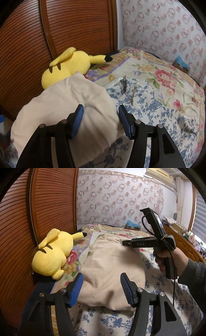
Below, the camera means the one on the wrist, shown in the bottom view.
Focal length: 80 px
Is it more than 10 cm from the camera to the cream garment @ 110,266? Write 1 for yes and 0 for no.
1
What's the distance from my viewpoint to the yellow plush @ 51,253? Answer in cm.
39.8 cm.
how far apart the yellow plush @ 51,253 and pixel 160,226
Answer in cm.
51.3 cm.
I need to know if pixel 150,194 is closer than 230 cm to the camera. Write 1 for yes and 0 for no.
1
